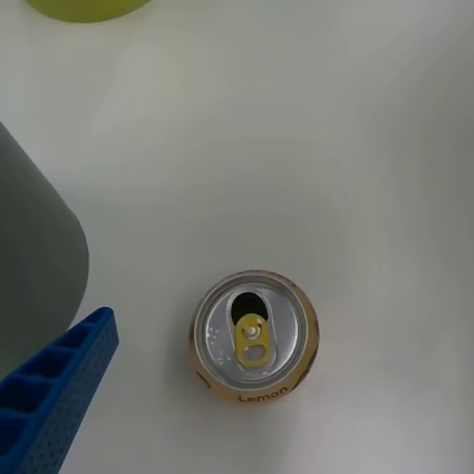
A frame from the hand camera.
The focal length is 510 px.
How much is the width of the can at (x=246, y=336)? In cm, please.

Roughly 6.3 cm

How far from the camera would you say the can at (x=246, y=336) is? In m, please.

Roughly 0.245 m

